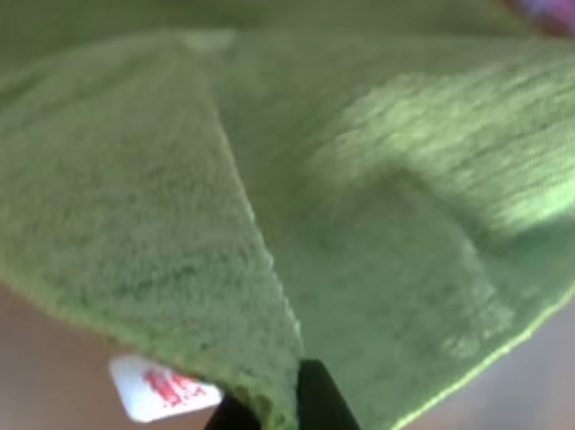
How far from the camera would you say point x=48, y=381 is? The camera is 28.6 cm from point x=48, y=381.
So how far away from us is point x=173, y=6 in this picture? It's about 29.2 cm away.
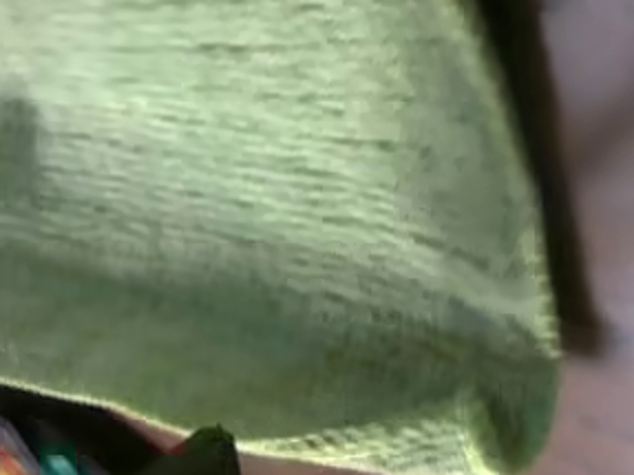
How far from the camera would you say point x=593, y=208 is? The camera is 8.2 cm from point x=593, y=208.
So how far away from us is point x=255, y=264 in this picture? It's about 13.4 cm away.
